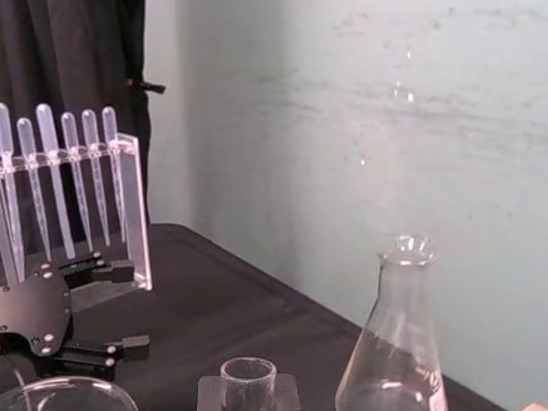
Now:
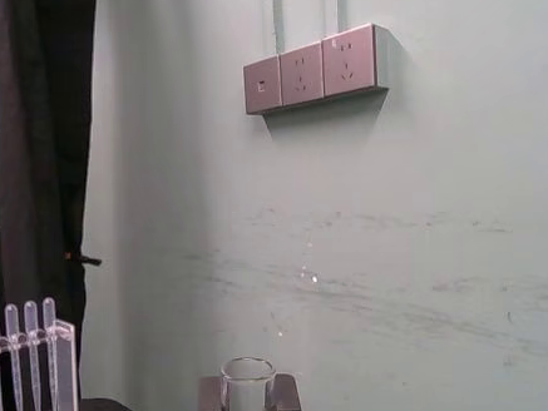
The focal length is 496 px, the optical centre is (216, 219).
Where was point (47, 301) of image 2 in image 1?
[106, 110]
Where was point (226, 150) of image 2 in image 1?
out of view
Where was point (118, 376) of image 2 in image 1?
[187, 208]
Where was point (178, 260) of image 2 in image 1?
[249, 83]
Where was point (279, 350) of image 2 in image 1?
[359, 179]
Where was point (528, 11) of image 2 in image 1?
out of view
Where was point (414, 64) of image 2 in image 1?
out of view
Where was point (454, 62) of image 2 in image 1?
out of view
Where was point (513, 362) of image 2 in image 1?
out of view
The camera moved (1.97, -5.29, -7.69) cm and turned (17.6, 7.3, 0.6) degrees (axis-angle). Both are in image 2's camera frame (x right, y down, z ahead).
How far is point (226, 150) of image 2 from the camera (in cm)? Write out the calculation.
In image 1: out of view, so can't triangulate
Depth: about 99.7 cm
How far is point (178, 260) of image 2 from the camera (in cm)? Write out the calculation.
In image 1: (249, 83)
Lens distortion: small
Corrected for the turn = (249, 83) rotated by (-17.6, -7.3, -0.6) degrees = (185, 239)
Disparity in y = 239 - 260 = -21 px
Pixels from centre = 239 - 219 = 20 px
Depth = (focal length * move down - pixels from centre * move ahead) / disparity = (496 * (-5.29) - 20 * (-7.69)) / (-21) = (-2623.84 - (-153.8)) / (-21) = -2470.04 / (-21) = 117.6 cm
